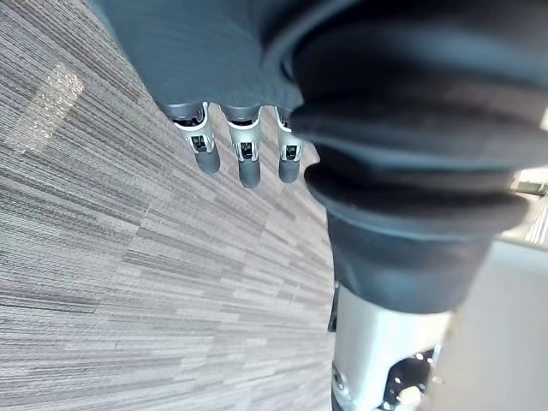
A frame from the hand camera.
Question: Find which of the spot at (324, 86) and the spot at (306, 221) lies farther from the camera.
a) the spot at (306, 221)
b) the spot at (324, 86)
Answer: a

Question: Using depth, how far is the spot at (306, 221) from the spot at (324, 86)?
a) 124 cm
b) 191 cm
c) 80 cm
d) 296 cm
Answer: a

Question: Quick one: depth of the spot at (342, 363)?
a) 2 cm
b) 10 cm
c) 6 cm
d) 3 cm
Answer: b

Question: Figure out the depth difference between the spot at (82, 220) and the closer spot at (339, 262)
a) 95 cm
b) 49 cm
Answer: b

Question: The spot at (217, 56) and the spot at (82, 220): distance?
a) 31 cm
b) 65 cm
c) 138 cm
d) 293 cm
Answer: b

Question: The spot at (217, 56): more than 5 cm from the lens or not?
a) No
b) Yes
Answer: b

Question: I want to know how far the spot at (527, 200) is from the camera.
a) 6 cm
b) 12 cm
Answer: a

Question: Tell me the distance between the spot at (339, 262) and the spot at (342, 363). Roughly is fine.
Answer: 5 cm

